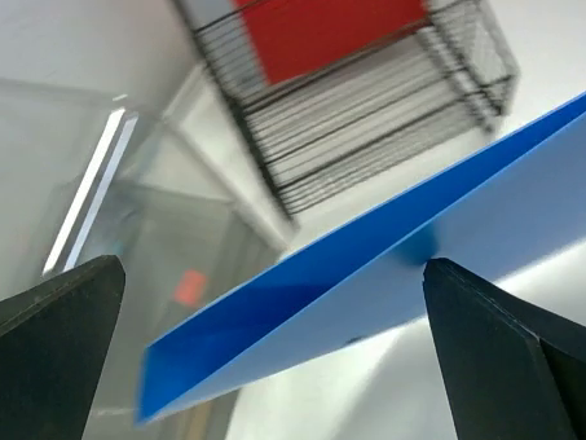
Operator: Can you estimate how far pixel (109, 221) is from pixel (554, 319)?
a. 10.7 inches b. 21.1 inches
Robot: a
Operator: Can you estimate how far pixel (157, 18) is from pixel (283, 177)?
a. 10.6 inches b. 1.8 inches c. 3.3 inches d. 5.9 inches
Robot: a
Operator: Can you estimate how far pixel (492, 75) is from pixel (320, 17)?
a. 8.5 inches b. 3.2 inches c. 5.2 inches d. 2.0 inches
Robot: a
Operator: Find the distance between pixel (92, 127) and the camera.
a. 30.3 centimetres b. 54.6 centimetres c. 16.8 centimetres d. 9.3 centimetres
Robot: a
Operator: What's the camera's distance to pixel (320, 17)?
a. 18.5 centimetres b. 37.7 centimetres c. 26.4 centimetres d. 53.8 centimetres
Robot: d
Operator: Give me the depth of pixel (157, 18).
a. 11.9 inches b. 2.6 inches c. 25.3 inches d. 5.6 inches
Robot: c
